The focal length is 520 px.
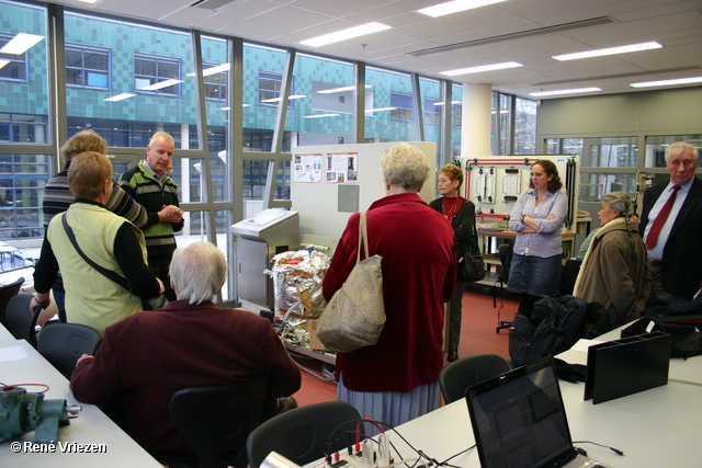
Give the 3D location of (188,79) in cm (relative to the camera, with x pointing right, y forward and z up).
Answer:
(-172, 547, 163)

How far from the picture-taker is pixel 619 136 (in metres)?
9.59

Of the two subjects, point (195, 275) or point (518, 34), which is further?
point (518, 34)

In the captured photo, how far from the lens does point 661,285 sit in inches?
134

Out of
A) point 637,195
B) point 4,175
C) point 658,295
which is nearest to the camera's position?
point 658,295

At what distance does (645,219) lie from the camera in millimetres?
3537

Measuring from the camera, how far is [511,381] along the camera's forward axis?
135 centimetres

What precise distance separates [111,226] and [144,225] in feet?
2.45

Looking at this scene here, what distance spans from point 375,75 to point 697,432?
20.7 ft

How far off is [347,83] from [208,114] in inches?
82.8

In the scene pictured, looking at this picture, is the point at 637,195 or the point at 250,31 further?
the point at 637,195

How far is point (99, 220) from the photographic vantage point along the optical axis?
2.22m

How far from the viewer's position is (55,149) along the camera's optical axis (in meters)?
4.61

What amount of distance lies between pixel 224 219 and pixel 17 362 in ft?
12.7

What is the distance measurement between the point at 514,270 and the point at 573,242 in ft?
7.26

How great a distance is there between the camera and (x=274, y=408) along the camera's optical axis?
1.98m

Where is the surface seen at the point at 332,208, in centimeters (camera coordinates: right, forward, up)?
(-17, 475, 23)

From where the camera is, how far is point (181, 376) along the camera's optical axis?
169 centimetres

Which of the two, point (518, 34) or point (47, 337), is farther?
point (518, 34)

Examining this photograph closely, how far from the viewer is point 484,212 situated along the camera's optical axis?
690 cm

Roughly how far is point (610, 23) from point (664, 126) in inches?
204

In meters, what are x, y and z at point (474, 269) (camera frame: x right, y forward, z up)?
(0.91, 3.82, -0.26)

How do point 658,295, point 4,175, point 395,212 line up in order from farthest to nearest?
point 4,175 > point 658,295 > point 395,212
